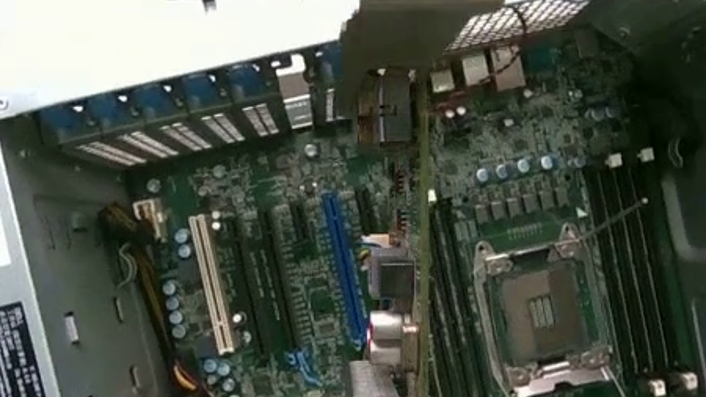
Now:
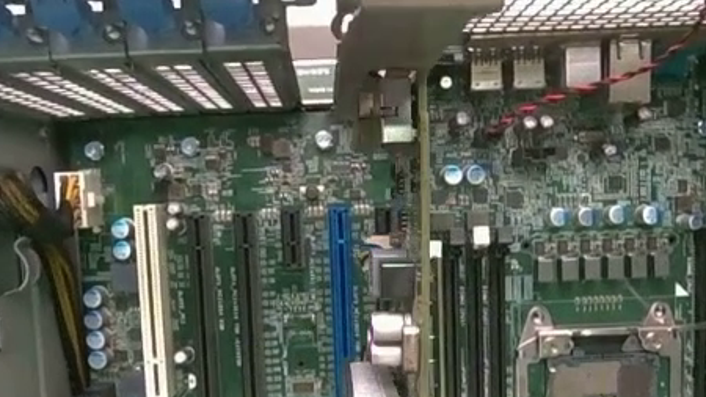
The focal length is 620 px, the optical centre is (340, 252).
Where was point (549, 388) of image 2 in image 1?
[501, 298]
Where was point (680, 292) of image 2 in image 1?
[581, 213]
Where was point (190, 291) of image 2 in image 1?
[236, 272]
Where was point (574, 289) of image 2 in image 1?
[505, 224]
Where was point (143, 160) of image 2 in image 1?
[188, 187]
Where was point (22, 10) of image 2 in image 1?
[125, 99]
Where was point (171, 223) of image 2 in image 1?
[216, 226]
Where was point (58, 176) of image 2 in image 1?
[136, 205]
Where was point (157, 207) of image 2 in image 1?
[205, 216]
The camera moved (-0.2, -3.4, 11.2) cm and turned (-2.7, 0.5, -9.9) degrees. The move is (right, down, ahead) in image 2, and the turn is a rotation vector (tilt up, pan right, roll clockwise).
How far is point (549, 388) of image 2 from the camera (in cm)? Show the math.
In image 1: (501, 298)
Lens distortion: small
With the camera's turn undone = (501, 298) rotated by (2.7, -0.5, 9.9) degrees = (487, 295)
Disparity in y = 295 − 388 = -93 px
Pixels from centre = 295 − 252 = 43 px
Depth = (focal length × move down − pixels from centre × move ahead) / disparity = (620 × (-3.4) − 43 × 11.2) / (-93) = (-2108 − 481.6) / (-93) = -2589.6 / (-93) = 27.8 cm
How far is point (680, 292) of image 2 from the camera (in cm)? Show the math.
In image 1: (581, 213)
Lens distortion: small
With the camera's turn undone = (581, 213) rotated by (2.7, -0.5, 9.9) degrees = (581, 225)
Disparity in x = 581 − 680 = -99 px
Pixels from centre = 581 − 340 = 241 px
Depth = (focal length × move right − pixels from centre × move ahead) / disparity = (620 × (-0.2) − 241 × 11.2) / (-99) = (-124 − 2699.2) / (-99) = -2823.2 / (-99) = 28.5 cm
